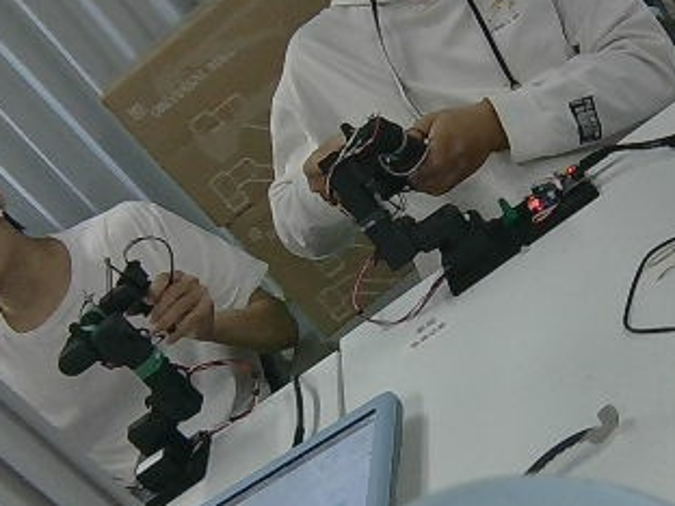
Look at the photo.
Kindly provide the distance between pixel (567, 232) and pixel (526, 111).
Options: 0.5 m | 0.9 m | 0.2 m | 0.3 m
0.3 m
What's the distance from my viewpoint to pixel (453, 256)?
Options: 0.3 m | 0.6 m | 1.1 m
1.1 m
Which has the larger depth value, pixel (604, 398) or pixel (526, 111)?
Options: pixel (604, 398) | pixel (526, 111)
pixel (526, 111)
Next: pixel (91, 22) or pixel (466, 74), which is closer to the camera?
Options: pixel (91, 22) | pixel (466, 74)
pixel (466, 74)
